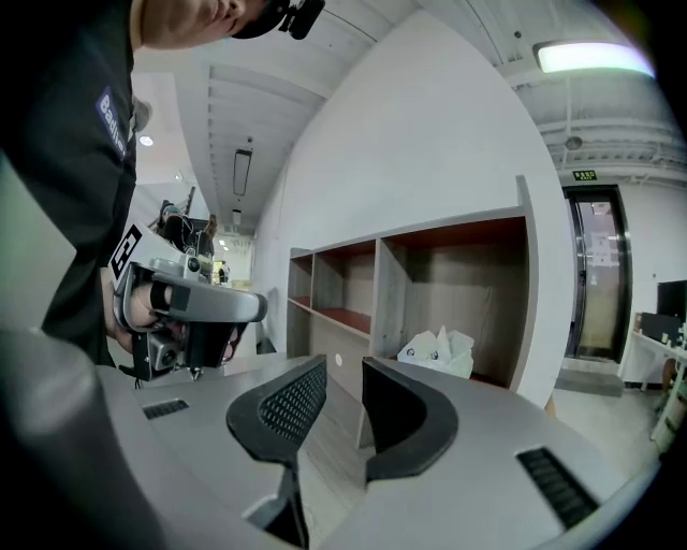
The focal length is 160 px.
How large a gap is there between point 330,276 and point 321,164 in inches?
31.43

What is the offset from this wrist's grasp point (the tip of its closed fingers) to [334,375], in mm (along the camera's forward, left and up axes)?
(564, 37, -408)

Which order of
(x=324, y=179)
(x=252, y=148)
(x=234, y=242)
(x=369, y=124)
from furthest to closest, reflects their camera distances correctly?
(x=234, y=242) → (x=252, y=148) → (x=324, y=179) → (x=369, y=124)

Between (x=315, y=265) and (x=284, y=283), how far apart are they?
0.87 m

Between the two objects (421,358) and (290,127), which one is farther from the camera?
(290,127)

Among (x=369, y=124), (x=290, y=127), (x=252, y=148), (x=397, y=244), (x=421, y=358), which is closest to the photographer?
(x=421, y=358)

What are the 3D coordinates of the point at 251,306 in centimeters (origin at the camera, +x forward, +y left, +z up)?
(11.4, 7.1, -2.5)

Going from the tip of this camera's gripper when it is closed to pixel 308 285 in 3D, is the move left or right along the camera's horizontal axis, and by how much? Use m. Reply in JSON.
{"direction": "left", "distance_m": 0.185}

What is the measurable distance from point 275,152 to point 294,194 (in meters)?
1.22

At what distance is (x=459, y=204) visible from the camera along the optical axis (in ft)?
0.99

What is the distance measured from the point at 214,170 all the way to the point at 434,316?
136.20 inches

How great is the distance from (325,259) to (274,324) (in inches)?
53.24

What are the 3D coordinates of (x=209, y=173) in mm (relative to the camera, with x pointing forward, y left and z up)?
(2007, 2269, 1708)

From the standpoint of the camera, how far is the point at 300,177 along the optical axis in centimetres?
129.3

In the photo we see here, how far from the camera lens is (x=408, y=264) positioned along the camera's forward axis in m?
0.38

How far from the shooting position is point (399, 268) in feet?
1.18

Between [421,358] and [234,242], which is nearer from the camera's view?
[421,358]

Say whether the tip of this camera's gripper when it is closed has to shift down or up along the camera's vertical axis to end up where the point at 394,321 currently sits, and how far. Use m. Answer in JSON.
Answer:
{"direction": "down", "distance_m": 0.056}

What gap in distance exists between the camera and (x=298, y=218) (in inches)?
46.15

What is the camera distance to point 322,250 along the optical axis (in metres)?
0.53

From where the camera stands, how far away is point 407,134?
41.5cm

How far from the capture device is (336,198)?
29.36 inches

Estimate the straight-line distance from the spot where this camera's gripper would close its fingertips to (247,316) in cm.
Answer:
7.1

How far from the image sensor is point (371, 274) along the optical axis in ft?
1.69

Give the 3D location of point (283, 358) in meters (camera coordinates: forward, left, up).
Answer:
(0.818, 0.336, -0.469)

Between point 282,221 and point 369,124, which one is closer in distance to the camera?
point 369,124

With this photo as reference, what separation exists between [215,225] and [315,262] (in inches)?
187.63
